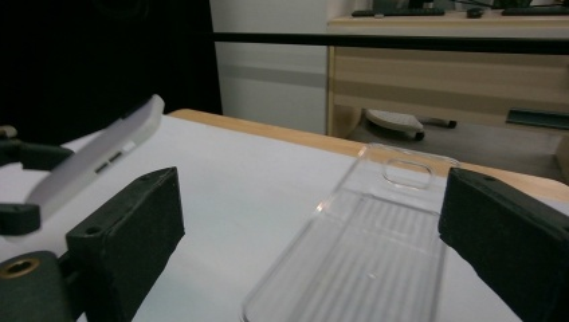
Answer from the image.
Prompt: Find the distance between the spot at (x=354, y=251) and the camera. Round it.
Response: 12 inches.

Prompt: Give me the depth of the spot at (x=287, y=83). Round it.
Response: 65 inches.

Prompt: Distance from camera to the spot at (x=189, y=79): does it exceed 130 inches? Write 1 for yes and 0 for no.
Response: 0

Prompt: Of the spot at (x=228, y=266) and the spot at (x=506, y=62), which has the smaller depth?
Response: The spot at (x=228, y=266).

